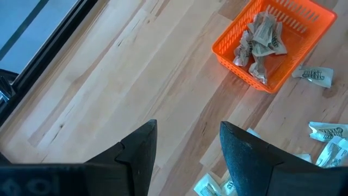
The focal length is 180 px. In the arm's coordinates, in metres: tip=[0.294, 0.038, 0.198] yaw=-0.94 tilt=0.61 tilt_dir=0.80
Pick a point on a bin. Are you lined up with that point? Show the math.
Bin: at (294, 43)
Spot straight below the gripper: (195, 139)
Error right in the picture ≈ 0.180 m
Error up in the picture ≈ 0.162 m
Picture right, in the arm's axes = (cos(yaw), sin(yaw)) = (cos(-0.94), sin(-0.94)) = (0.590, -0.808)
Picture up, in the arm's axes = (-sin(yaw), cos(yaw)) = (0.808, 0.590)
Move = error right × picture right + error up × picture up = 0.180 × (0.590, -0.808) + 0.162 × (0.808, 0.590) = (0.237, -0.050) m
Target = tip + move = (0.294, 0.038) + (0.237, -0.050) = (0.531, -0.012) m
Length of the move = √(0.237² + (-0.050)²) = 0.242 m
Lined up (within 0.02 m)? 0.242 ≥ 0.02, so no
